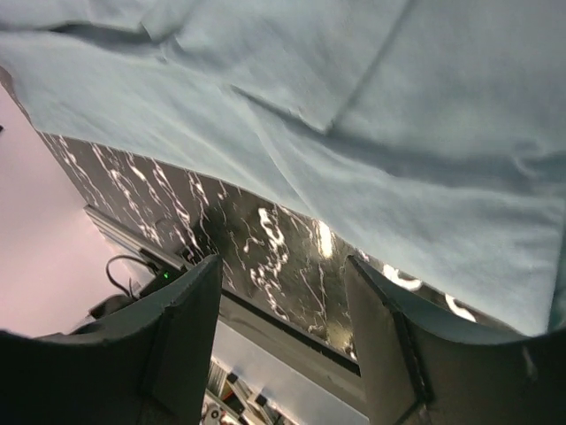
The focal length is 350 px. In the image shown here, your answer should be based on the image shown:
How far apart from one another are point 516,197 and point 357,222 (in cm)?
7.4

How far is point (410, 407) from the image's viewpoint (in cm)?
7.3

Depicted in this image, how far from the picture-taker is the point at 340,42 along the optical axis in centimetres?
15.1

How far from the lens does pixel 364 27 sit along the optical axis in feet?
0.468

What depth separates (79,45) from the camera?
30.0 centimetres

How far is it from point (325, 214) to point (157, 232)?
0.420m

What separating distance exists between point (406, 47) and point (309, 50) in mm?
44

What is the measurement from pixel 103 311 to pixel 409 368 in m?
0.604

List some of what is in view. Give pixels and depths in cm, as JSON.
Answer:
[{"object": "t-shirt", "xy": [398, 133], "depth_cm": 16.1}]

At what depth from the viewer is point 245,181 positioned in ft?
0.887

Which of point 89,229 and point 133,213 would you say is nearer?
point 133,213

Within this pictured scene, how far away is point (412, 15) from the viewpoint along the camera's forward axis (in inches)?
5.20

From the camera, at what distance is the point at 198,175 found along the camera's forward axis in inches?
13.64

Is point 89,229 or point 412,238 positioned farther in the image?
point 89,229

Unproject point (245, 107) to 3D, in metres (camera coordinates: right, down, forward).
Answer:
(-0.025, -0.066, 0.211)

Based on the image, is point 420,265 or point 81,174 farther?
point 81,174

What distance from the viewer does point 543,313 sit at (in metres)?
0.152

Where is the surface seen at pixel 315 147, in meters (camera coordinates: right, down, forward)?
(0.015, -0.036, 0.183)
